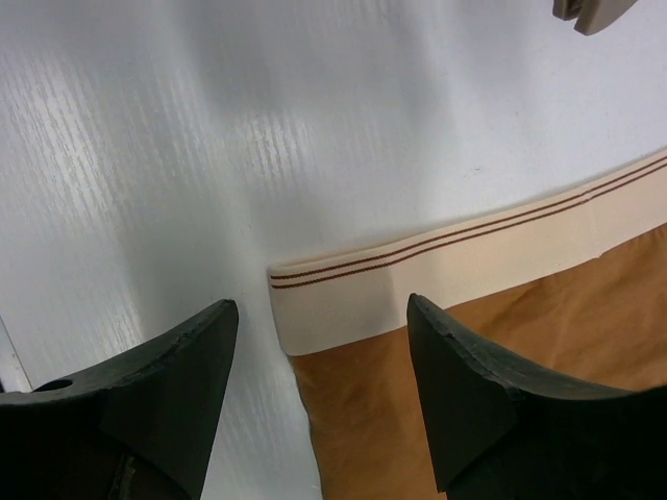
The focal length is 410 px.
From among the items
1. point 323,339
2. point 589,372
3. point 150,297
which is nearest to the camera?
point 150,297

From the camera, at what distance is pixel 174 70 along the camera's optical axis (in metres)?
0.140

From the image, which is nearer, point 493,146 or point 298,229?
point 298,229

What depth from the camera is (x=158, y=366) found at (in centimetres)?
8.6

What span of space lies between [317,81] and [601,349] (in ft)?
0.635

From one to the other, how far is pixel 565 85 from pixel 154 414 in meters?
0.209

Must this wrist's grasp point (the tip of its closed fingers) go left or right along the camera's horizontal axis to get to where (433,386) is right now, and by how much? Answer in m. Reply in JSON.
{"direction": "right", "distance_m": 0.032}

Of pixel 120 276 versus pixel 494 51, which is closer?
pixel 120 276

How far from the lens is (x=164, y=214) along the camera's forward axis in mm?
146

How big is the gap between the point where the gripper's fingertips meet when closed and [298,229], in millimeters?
32

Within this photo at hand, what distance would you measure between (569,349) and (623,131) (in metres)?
0.112

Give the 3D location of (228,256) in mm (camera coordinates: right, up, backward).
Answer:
(-40, -1, -155)

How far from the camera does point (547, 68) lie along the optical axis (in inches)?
7.26

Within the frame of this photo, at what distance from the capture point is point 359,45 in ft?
0.518

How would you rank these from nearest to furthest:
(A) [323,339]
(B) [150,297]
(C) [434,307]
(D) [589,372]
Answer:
(C) [434,307] → (B) [150,297] → (A) [323,339] → (D) [589,372]

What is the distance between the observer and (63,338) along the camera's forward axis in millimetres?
142

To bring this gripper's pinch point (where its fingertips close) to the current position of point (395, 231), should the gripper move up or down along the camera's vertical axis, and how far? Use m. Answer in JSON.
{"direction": "up", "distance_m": 0.028}

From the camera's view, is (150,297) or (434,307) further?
(150,297)

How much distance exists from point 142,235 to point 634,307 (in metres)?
0.240

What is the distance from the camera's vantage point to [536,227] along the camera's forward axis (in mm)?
193

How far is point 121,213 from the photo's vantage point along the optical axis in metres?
0.142

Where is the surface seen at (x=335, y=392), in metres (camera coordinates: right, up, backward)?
(0.000, -0.058, -0.172)

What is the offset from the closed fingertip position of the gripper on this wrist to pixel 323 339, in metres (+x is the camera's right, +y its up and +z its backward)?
(0.000, -0.016, -0.020)

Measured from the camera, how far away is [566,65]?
187 millimetres

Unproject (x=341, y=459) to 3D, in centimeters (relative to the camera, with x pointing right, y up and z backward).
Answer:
(0.3, -9.0, -17.7)

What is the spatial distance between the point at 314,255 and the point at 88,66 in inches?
3.95

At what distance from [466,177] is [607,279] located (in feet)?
0.325
